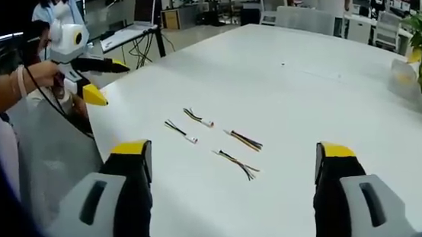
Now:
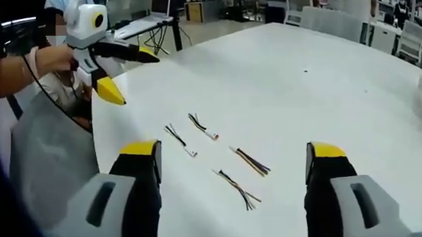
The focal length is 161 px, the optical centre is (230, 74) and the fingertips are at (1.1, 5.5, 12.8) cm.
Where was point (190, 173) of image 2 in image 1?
[193, 157]
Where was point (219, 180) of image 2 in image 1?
[220, 158]
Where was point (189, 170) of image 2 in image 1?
[191, 154]
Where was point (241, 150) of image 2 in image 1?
[235, 132]
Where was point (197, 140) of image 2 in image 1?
[195, 129]
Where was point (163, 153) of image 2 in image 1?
[166, 144]
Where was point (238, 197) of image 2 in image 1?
[238, 170]
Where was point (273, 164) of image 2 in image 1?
[265, 140]
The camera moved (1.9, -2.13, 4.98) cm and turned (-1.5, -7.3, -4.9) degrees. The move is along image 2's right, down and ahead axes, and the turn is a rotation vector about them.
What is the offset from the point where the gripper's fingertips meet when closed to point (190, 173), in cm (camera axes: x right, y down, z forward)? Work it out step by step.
Same point in image 1: (193, 157)
Lens distortion: too large to triangulate
Depth ~ 21.2 cm
Right of the camera ~ -6.4 cm
Down from the camera ~ 15.7 cm
Offset = (right, down, depth) - fingertips = (-6.4, 15.7, 21.2) - (1.1, 5.5, 12.8) = (-7.5, 10.2, 8.4) cm
Between the fingers? no
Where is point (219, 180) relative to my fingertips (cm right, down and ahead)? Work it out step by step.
Same point in image 1: (220, 158)
Lens distortion: too large to triangulate
Depth ~ 20.3 cm
Right of the camera ~ -1.7 cm
Down from the camera ~ 16.1 cm
Offset = (right, down, depth) - fingertips = (-1.7, 16.1, 20.3) - (1.1, 5.5, 12.8) = (-2.8, 10.6, 7.5) cm
Between the fingers? no
